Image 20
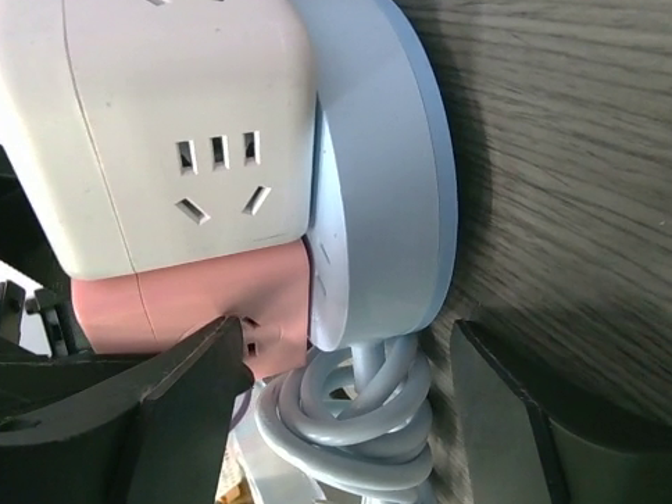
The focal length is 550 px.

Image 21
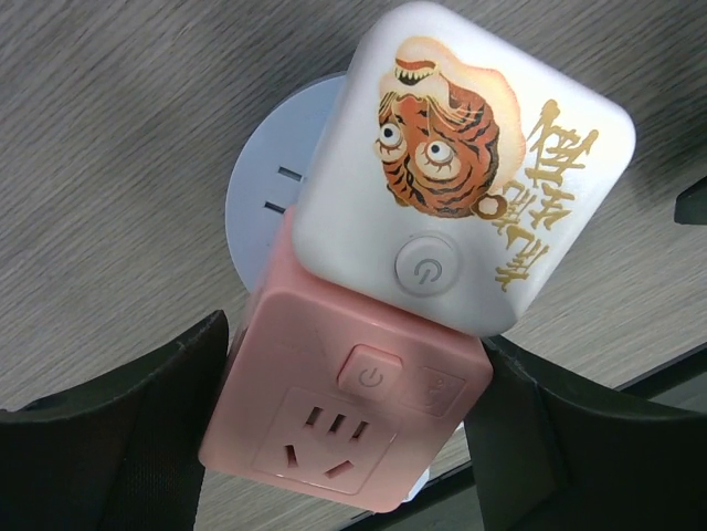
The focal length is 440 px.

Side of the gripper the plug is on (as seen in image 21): right
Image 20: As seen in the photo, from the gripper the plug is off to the left.
